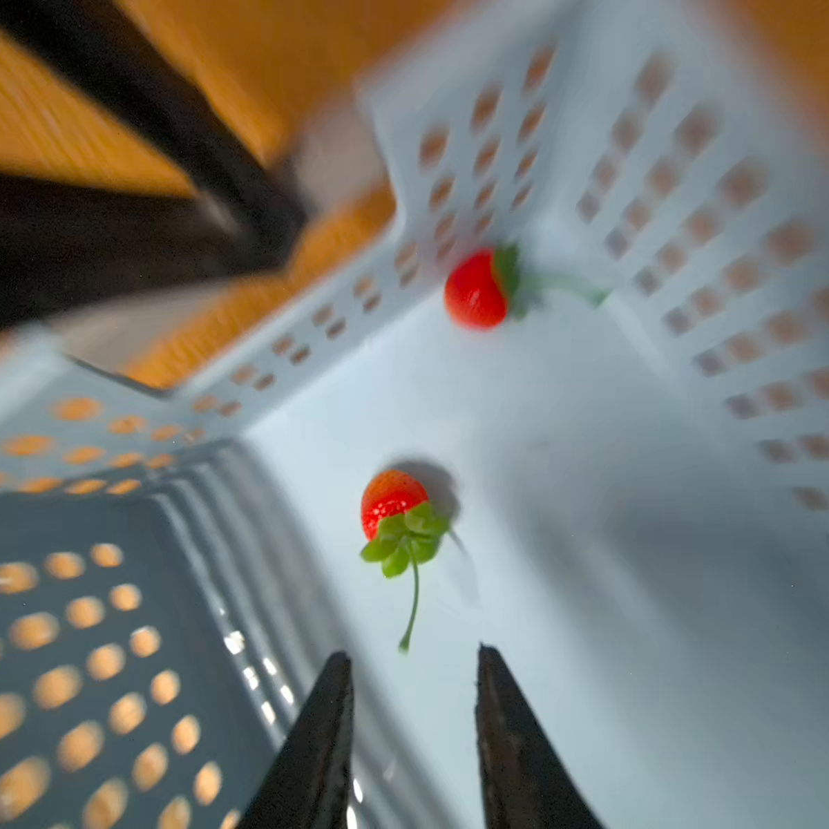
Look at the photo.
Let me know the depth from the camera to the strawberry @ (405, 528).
6.1 inches

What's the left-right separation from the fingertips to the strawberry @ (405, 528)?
0.1 inches to the right

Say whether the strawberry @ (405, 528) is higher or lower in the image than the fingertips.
higher

